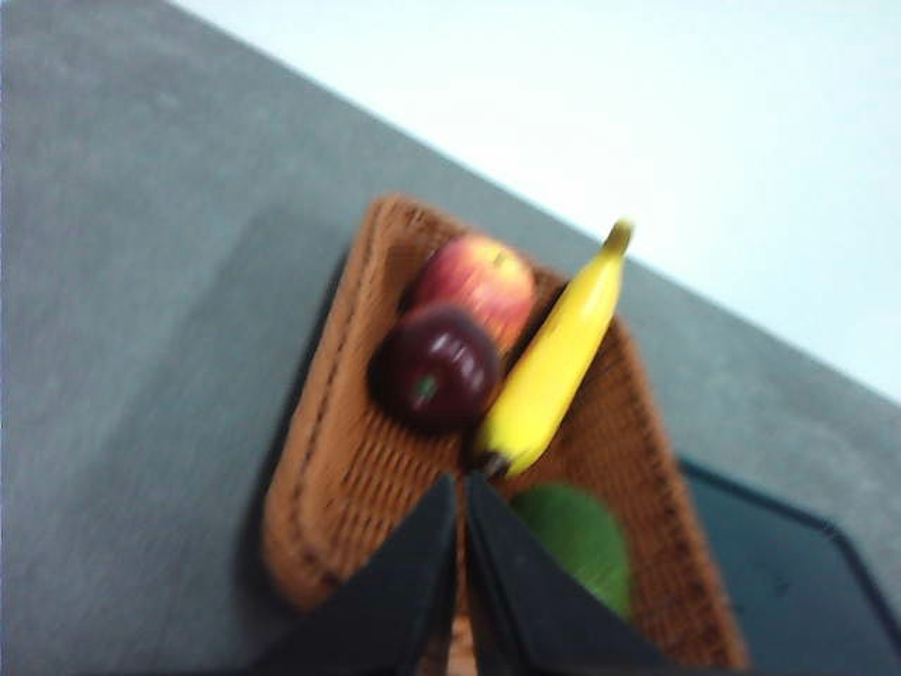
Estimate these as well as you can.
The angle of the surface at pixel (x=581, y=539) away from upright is 75°.
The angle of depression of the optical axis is 30°.
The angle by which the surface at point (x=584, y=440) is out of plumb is 20°.
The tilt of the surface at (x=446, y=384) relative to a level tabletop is 71°.
